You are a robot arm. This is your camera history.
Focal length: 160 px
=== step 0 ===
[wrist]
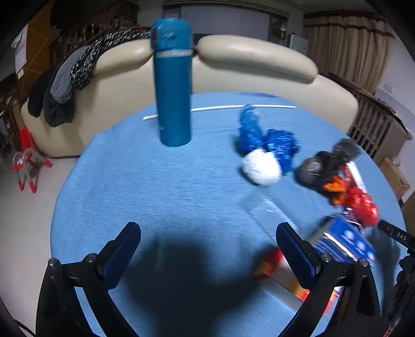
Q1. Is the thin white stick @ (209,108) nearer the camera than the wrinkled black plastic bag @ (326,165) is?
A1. No.

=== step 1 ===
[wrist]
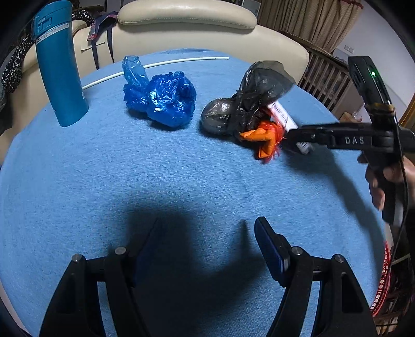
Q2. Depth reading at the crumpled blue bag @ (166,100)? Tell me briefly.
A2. Around 16.7 centimetres.

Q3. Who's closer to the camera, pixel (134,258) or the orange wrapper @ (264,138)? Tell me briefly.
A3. Pixel (134,258), I think.

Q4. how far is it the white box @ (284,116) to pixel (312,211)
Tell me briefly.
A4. Looks like 12.8 centimetres.

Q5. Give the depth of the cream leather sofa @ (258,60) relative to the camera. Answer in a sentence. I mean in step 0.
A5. I'd estimate 46.1 centimetres.

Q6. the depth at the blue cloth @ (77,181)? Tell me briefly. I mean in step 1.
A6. Looks like 14.3 centimetres.

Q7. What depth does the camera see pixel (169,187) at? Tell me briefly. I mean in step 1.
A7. Looks like 15.9 centimetres.

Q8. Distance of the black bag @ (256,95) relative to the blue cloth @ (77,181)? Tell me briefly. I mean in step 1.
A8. approx 22.8 centimetres

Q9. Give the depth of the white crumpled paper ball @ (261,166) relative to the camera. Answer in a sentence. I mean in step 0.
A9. Its depth is about 20.9 centimetres.

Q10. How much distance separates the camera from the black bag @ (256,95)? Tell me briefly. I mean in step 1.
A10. Roughly 15.3 centimetres from the viewpoint.

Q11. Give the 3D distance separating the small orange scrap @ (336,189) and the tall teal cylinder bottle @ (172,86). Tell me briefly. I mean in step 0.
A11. ~30.9 centimetres

